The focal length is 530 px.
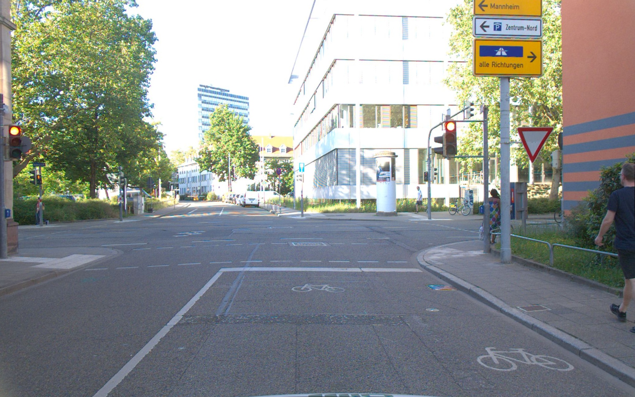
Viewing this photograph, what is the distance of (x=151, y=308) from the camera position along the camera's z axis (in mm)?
7551

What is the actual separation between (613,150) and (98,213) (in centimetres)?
3113

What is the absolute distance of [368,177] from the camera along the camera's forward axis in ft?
156

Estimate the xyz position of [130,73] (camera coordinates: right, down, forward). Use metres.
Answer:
(-11.86, -7.14, 32.93)

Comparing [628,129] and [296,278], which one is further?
[628,129]

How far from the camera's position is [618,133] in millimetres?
14806

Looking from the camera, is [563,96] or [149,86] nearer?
[563,96]

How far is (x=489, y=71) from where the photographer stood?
439 inches

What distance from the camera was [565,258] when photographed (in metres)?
10.0

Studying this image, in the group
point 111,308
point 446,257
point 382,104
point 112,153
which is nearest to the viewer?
point 111,308

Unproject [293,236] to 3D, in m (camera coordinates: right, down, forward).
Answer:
(-1.04, 1.40, 19.18)

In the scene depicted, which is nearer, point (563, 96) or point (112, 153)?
point (563, 96)

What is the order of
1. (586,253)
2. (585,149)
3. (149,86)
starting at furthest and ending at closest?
1. (149,86)
2. (585,149)
3. (586,253)

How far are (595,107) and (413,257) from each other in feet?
24.1

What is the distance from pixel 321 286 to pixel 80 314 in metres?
3.80

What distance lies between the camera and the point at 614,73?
14.9 meters

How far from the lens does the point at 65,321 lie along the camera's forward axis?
7.07m

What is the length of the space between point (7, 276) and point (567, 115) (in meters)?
16.1

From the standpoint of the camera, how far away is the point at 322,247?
15.6m

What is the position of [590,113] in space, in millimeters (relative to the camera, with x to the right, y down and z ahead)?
(8018, -2339, 16014)

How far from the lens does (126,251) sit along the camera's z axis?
16147mm

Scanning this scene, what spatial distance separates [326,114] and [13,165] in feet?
132

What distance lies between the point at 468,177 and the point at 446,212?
1094cm
